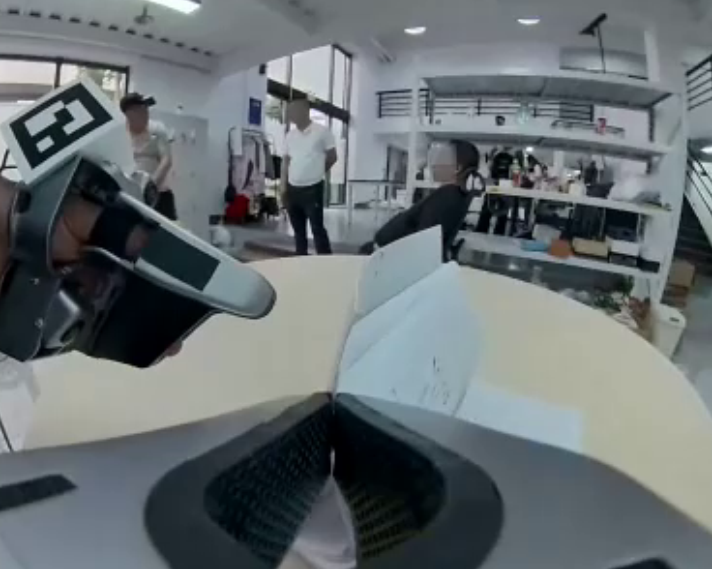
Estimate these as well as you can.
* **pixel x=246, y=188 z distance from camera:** 14.4 feet
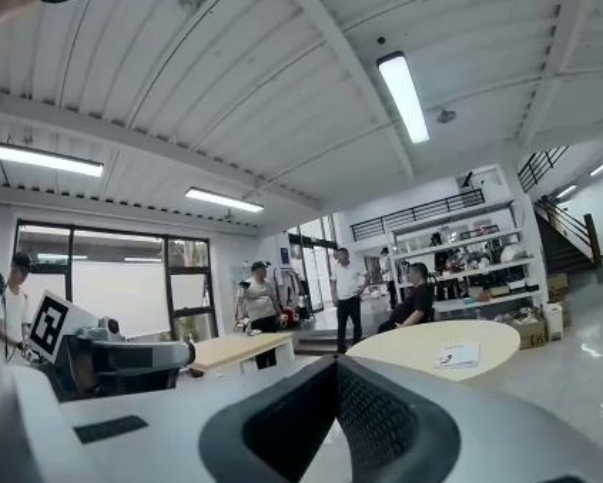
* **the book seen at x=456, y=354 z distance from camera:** 2.4 feet
